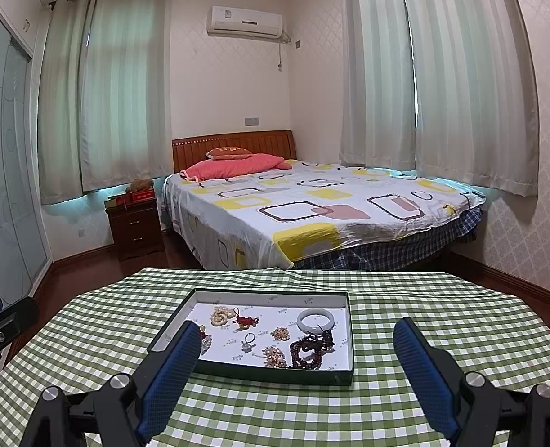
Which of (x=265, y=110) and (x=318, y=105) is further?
(x=265, y=110)

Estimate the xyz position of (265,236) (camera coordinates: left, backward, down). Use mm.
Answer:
(27, -777, 37)

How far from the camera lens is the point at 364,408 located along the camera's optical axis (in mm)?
288

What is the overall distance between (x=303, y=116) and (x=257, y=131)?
52.1cm

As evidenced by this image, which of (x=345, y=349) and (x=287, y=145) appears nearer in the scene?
(x=345, y=349)

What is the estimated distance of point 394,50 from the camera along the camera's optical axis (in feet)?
5.227

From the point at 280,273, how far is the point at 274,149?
2487mm

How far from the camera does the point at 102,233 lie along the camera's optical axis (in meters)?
2.281

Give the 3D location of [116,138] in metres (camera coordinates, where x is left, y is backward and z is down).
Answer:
(1.438, -2.127, -0.801)

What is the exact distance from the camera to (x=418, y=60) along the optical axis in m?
1.482

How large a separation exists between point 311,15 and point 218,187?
222.1 cm

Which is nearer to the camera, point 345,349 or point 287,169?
point 345,349

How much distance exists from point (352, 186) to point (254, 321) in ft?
3.822

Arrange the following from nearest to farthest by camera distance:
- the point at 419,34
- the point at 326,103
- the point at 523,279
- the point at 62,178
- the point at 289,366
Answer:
1. the point at 289,366
2. the point at 523,279
3. the point at 419,34
4. the point at 62,178
5. the point at 326,103

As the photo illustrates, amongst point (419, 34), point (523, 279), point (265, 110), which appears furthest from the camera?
point (265, 110)

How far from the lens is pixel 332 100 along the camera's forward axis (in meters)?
2.431

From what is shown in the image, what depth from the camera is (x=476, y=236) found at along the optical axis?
1.439m

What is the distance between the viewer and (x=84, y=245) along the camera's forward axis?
2.201 metres

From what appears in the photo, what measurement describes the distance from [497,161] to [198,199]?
1729mm

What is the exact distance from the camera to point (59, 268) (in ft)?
6.705

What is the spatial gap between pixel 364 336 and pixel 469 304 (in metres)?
0.267

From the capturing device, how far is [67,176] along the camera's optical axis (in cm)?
190.9

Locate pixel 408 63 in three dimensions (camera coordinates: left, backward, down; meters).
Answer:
(-0.914, -1.568, -1.179)
